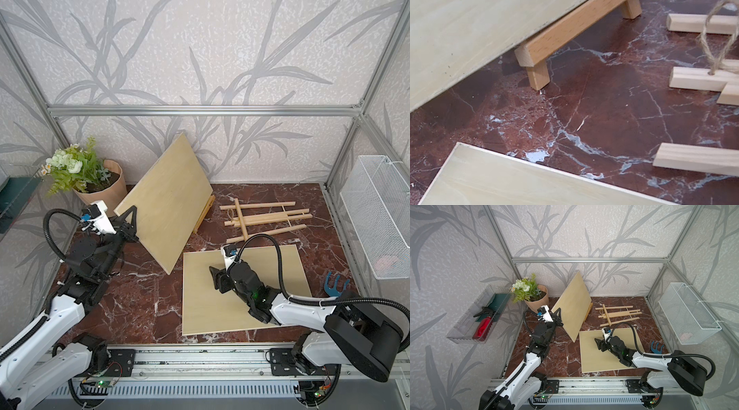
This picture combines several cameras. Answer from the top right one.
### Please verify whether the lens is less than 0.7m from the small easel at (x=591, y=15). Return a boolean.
True

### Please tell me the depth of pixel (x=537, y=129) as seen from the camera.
The distance between the lens and pixel (x=537, y=129) is 0.262m.

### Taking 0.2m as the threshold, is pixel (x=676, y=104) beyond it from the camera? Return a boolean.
True

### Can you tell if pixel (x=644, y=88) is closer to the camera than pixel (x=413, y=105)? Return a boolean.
False

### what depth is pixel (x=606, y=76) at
Pixel (x=606, y=76) sits 0.312m from the camera.

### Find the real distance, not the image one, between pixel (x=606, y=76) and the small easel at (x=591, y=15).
A straight line from pixel (x=606, y=76) to the small easel at (x=591, y=15) would be 0.060m long.

